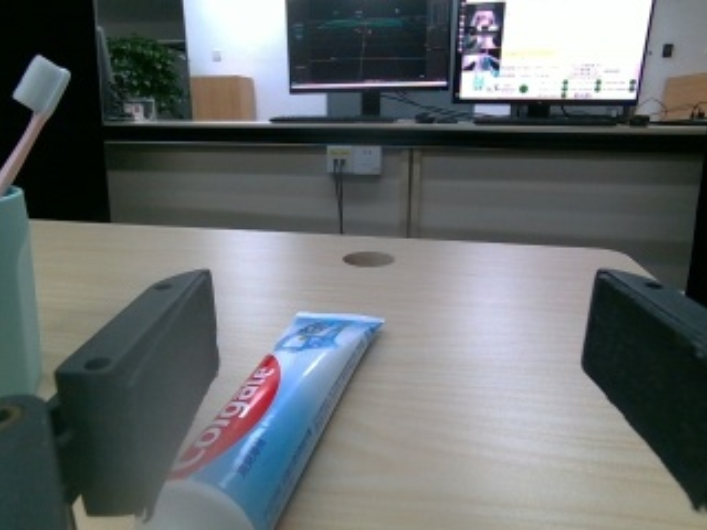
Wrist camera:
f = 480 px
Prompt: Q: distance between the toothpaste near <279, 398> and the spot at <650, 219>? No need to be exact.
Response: 1.5 metres.

